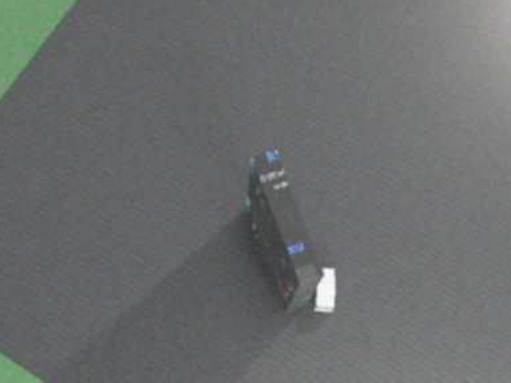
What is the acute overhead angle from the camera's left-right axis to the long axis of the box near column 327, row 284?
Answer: About 86 degrees
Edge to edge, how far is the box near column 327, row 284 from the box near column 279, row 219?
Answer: About 0.5 inches
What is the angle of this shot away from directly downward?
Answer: About 15 degrees
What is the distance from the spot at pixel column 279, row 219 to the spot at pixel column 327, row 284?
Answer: About 9.2 inches
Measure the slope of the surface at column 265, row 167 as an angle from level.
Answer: About 0 degrees
